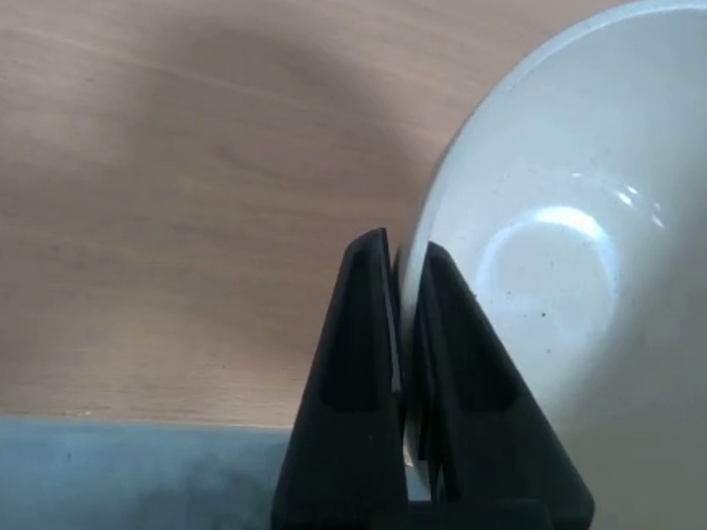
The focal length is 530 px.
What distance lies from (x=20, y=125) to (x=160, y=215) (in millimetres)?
51

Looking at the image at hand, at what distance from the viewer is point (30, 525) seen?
762 mm

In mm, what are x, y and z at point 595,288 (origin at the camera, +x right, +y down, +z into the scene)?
(77, 8, 168)

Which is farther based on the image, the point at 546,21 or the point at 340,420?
the point at 546,21

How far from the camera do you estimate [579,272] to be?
0.166 m

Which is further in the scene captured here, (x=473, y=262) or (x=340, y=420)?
(x=473, y=262)

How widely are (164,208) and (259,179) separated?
3.6 centimetres

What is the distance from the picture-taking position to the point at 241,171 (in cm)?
19.6

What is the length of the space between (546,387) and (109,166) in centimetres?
15.9

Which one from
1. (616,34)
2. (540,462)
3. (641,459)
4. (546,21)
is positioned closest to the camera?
(540,462)

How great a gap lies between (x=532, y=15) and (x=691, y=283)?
0.703 ft

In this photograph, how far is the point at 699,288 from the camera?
16.1 centimetres

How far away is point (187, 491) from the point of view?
0.851m

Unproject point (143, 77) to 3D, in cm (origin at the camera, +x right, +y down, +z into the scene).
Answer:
(-7.7, -6.9, 19.5)

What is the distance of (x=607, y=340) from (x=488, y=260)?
0.049 meters

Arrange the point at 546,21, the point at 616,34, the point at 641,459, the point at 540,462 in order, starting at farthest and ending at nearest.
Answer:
1. the point at 546,21
2. the point at 641,459
3. the point at 616,34
4. the point at 540,462

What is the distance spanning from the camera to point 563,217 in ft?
0.532

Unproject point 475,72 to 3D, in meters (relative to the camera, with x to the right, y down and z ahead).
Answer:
(0.062, -0.098, 0.271)

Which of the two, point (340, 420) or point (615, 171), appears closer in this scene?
point (340, 420)

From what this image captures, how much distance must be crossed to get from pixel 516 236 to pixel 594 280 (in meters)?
0.031

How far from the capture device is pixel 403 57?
10.00 inches

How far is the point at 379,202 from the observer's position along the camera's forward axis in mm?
216

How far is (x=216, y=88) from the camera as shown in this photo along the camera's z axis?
0.206 metres
